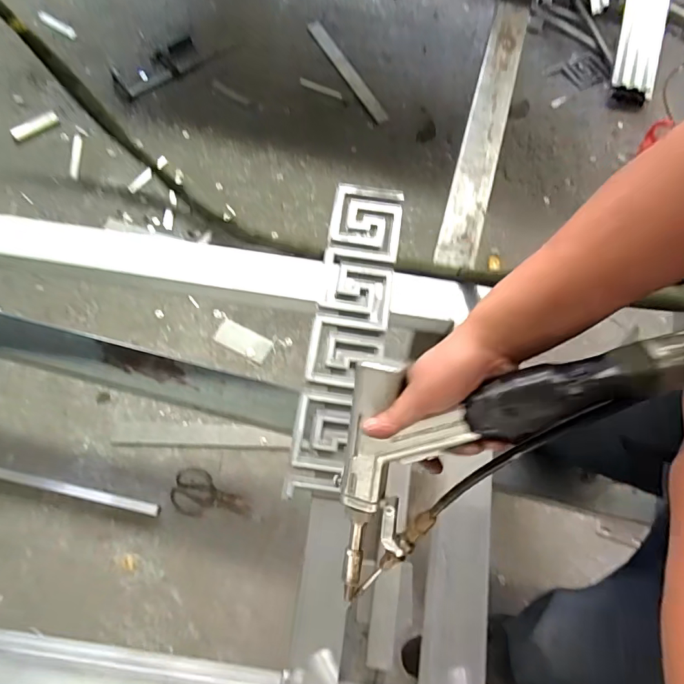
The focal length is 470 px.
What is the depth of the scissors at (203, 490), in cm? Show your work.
Edge pixels: (170, 501), (247, 501)
True size parallel to the image plane ~ 18.3 cm
Size in the image = 247 - 170 = 77 px
Depth = focal length * true size / size in the image = 470 * 18.3 / 77 = 111.7 cm
